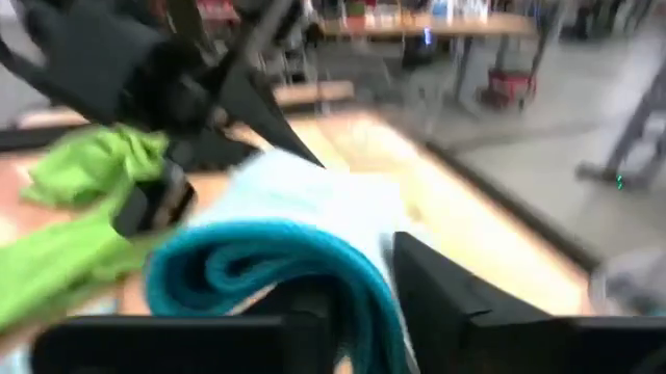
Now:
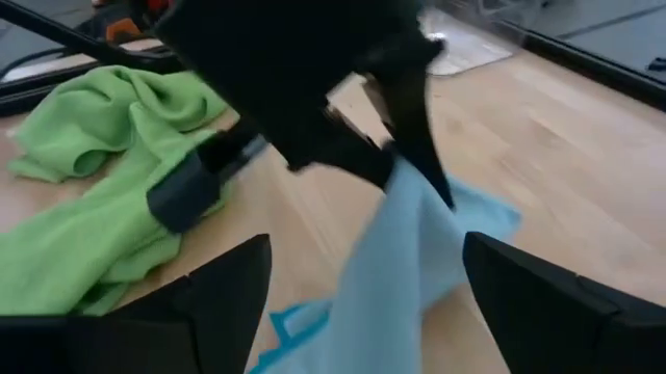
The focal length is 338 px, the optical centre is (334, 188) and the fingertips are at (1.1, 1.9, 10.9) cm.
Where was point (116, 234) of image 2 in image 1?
[94, 251]
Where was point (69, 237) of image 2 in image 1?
[58, 250]
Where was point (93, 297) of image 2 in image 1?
[75, 287]
